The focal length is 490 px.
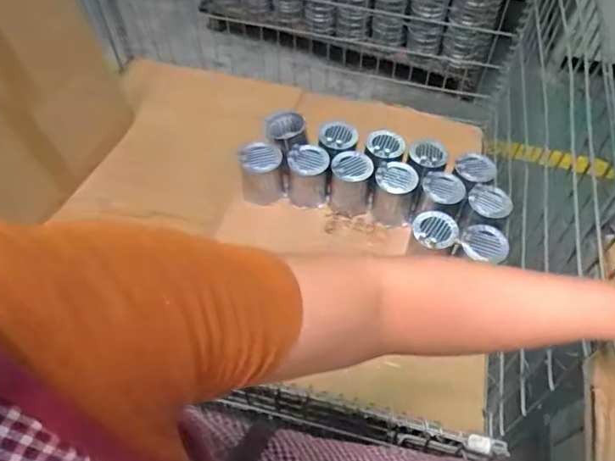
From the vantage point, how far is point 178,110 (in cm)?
145.3

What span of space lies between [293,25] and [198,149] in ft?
2.19

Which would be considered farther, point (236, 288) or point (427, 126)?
point (427, 126)

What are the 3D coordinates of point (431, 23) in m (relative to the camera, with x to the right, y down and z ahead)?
(0.411, -0.687, 1.596)

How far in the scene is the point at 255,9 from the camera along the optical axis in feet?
6.02

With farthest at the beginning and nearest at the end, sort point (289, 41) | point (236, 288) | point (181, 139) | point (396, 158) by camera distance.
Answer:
point (289, 41), point (181, 139), point (396, 158), point (236, 288)

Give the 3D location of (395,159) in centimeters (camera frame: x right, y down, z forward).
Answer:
(18.8, -15.1, 103.2)

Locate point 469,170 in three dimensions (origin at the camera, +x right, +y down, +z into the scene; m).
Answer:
(0.337, -0.124, 0.999)

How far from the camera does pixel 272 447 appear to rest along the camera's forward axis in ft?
1.74

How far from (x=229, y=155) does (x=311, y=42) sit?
0.63 m

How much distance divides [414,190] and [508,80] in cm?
54.7

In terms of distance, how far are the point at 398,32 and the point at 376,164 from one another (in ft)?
2.94

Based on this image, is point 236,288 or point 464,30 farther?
point 464,30

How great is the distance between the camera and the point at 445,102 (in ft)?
5.72

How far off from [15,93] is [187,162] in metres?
0.47

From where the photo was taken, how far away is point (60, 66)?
3.976 feet

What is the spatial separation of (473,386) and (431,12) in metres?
1.22

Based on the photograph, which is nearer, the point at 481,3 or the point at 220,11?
the point at 481,3

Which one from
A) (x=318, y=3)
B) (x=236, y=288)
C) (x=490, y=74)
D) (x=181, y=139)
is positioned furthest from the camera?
(x=318, y=3)

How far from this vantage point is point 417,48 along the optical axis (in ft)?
5.58

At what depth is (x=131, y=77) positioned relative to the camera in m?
1.39

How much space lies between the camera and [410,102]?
175.5 cm

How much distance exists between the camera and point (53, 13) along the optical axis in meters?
1.11
